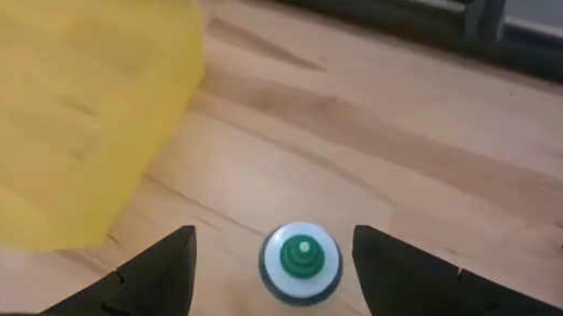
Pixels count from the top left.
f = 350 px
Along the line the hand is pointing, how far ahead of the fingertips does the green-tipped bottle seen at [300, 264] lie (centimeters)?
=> 7.6 cm.
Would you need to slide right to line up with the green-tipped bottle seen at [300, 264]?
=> Yes.
